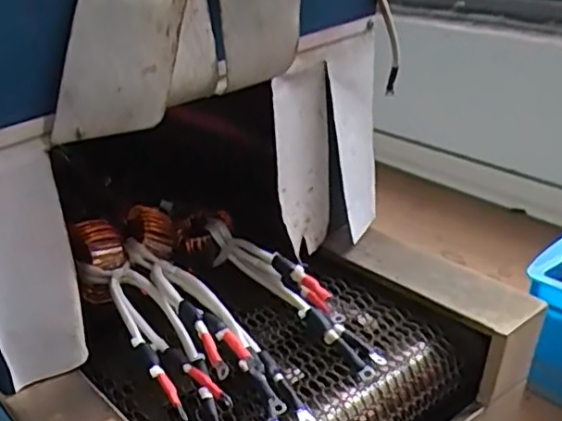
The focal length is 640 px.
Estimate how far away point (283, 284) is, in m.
0.623
